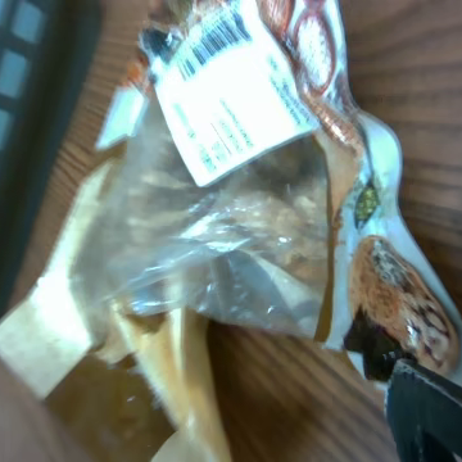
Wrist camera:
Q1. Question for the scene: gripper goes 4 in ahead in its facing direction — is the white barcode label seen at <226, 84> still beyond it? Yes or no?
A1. no

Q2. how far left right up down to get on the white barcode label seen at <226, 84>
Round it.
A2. right by 0 in, up by 2 in

